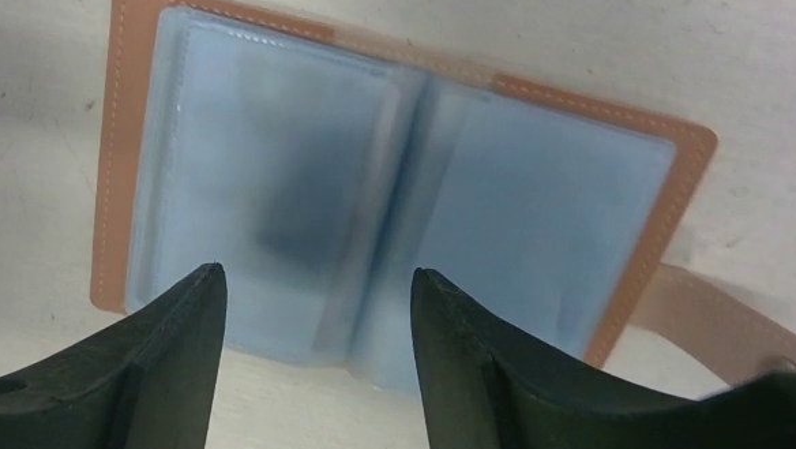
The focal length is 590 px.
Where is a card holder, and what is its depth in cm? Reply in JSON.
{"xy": [330, 158], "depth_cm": 15.7}
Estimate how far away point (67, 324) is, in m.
0.204
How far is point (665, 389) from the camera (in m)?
0.187
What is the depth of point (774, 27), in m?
0.144
